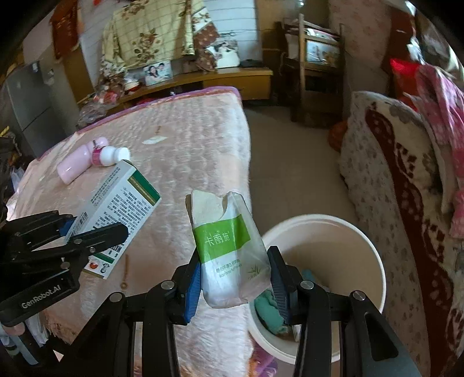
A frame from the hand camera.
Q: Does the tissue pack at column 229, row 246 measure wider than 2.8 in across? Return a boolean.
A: false
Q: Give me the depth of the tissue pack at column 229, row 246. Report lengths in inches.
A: 4.2 in
